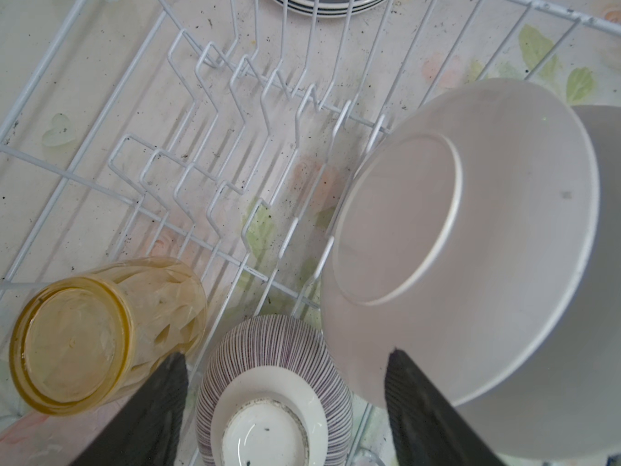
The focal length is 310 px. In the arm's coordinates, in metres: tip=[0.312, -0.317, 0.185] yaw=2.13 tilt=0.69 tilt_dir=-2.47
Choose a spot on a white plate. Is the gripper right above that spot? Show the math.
White plate: at (465, 225)
Going straight down, the gripper lands at: (304, 308)
Offset right in the picture ~ 0.073 m
Offset up in the picture ~ 0.045 m
Picture right, in the arm's axes = (cos(yaw), sin(yaw)) = (cos(2.13), sin(2.13)) = (-0.531, 0.848)
Picture up, in the arm's axes = (-sin(yaw), cos(yaw)) = (-0.848, -0.531)
Move = offset right * picture right + offset up * picture up = 0.073 * (-0.531, 0.848) + 0.045 * (-0.848, -0.531) = (-0.077, 0.038) m
Target = tip + move = (0.312, -0.317) + (-0.077, 0.038) = (0.235, -0.279) m
Length of the move = sqrt((-0.077)**2 + 0.038**2) = 0.086 m
Lined up (within 0.02 m)? 0.086 >= 0.02, so no
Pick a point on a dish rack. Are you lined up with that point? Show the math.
Dish rack: at (288, 103)
Going straight down, the gripper lands at: (304, 308)
Offset right in the picture ~ -0.013 m
Offset up in the picture ~ 0.174 m
Picture right, in the arm's axes = (cos(yaw), sin(yaw)) = (cos(2.13), sin(2.13)) = (-0.531, 0.848)
Picture up, in the arm's axes = (-sin(yaw), cos(yaw)) = (-0.848, -0.531)
Move = offset right * picture right + offset up * picture up = -0.013 * (-0.531, 0.848) + 0.174 * (-0.848, -0.531) = (-0.141, -0.103) m
Target = tip + move = (0.312, -0.317) + (-0.141, -0.103) = (0.171, -0.420) m
Length of the move = sqrt((-0.141)**2 + (-0.103)**2) = 0.175 m
Lined up (within 0.02 m)? 0.175 >= 0.02, so no
